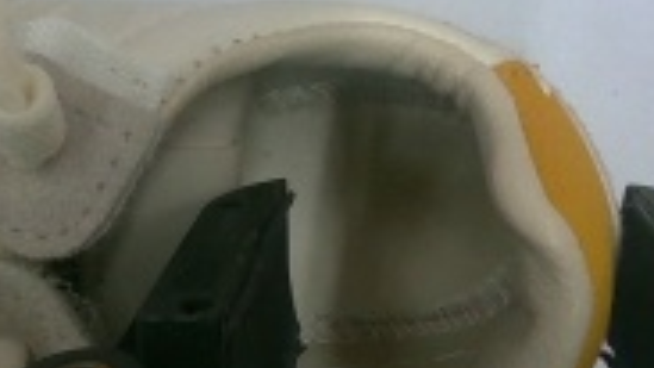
<question>I want to know how far the surface at (427, 33) is from the surface at (244, 26). Use inches. Format: JSON</question>
<answer>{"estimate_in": 0.8}</answer>
<question>Compare the depth of the surface at (244, 26) and the surface at (645, 166); which is closer to the camera? Format: JSON</question>
<answer>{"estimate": "surface at (244, 26)"}</answer>
<question>In this picture, how far from the camera is the surface at (209, 237)? Use inches. Format: JSON</question>
<answer>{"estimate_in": 3.5}</answer>
<question>what is distance of the surface at (480, 98) to the camera
Use inches. Format: JSON</question>
<answer>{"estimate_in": 2.8}</answer>
<question>The surface at (427, 33) is how far from the camera? Use inches. Format: JSON</question>
<answer>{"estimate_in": 2.9}</answer>
